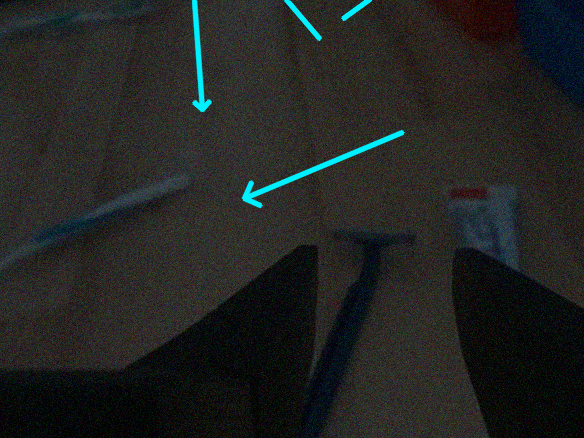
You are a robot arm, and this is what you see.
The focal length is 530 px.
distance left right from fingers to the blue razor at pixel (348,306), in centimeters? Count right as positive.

-0.9

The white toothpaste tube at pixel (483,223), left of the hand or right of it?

right

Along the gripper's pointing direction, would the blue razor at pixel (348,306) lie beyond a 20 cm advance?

No

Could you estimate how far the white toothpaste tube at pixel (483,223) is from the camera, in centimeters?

25.2

